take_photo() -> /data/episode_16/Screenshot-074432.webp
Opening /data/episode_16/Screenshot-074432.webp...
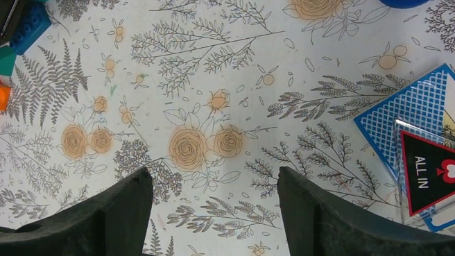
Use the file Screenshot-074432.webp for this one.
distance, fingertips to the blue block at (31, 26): 13 inches
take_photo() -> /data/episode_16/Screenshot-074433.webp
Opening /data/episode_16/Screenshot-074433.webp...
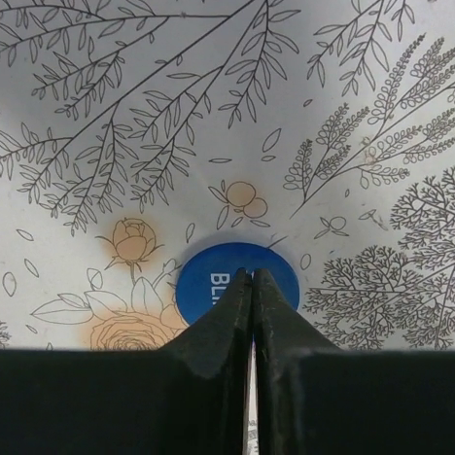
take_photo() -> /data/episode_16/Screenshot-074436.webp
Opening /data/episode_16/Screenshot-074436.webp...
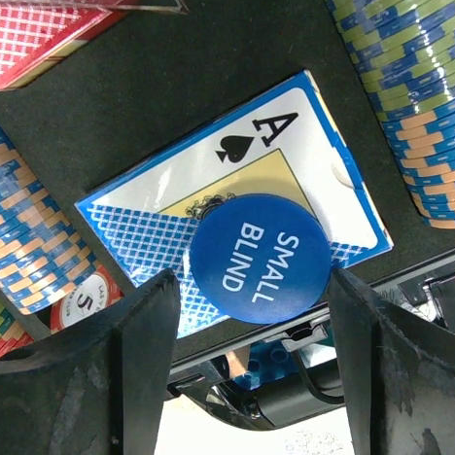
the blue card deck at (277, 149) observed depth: 5 inches
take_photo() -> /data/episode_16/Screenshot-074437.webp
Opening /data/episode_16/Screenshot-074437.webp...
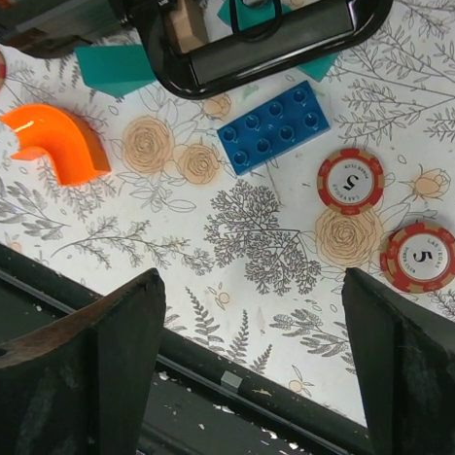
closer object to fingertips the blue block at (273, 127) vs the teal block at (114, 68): the blue block
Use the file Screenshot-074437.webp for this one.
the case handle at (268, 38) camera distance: 9 inches
